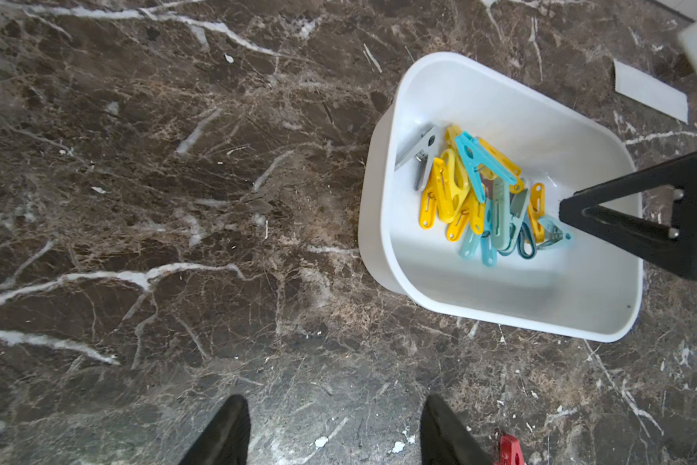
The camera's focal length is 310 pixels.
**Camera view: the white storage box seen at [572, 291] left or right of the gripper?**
right

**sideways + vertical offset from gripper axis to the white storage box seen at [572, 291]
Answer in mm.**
right 227 millimetres, down 89 millimetres

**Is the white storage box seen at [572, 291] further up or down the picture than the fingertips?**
up

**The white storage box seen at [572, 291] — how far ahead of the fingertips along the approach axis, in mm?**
179 millimetres

